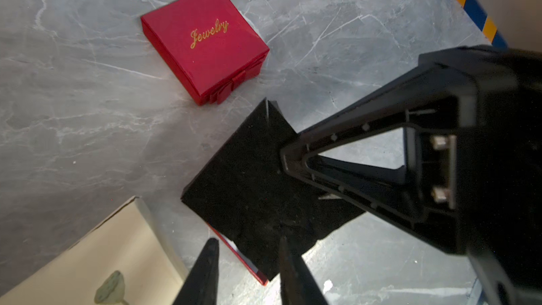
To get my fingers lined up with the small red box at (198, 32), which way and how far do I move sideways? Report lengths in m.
0.047 m left

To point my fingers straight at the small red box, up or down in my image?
up

